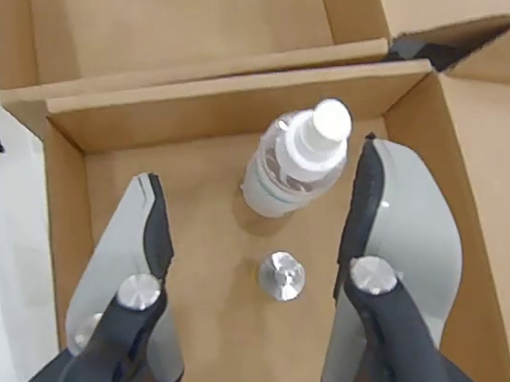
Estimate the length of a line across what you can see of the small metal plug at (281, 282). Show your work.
Real size: about 2.7 cm
Edges: (281, 251), (281, 301)
Apparent size = 301 - 251 = 50 px
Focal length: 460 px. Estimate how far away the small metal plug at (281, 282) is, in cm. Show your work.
Distance from the camera = focal length * real size / apparent size = 460 * 2.7 / 50 = 24.8 cm
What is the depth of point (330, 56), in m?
0.253
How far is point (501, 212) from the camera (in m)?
0.258
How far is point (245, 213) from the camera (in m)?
0.295
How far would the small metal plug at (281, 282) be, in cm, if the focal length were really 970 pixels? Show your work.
Distance from the camera = focal length * real size / apparent size = 970 * 2.7 / 50 = 52.4 cm
